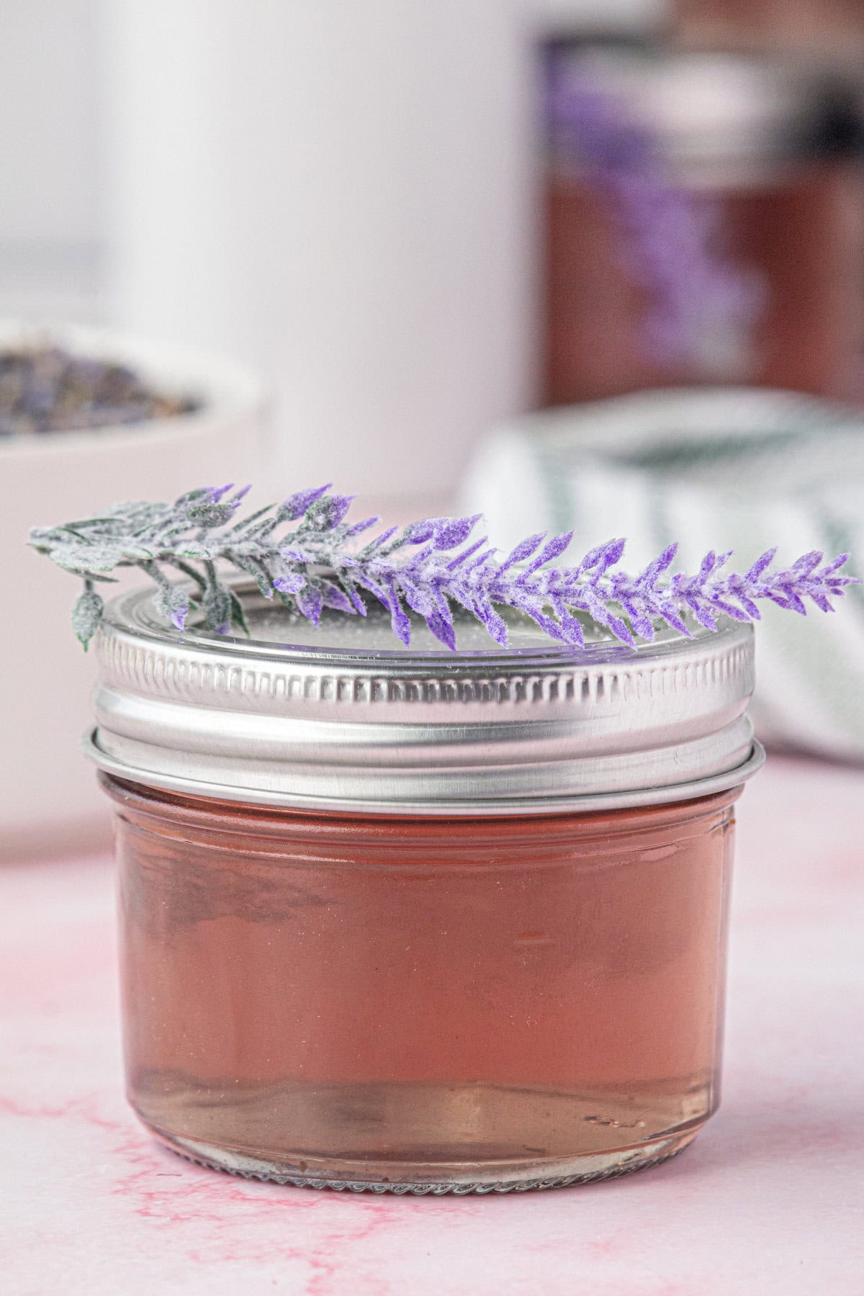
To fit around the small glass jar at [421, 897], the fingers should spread 6.6 centimetres.
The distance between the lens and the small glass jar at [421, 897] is 29.9 centimetres.
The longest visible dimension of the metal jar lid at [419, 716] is 7.1 centimetres.
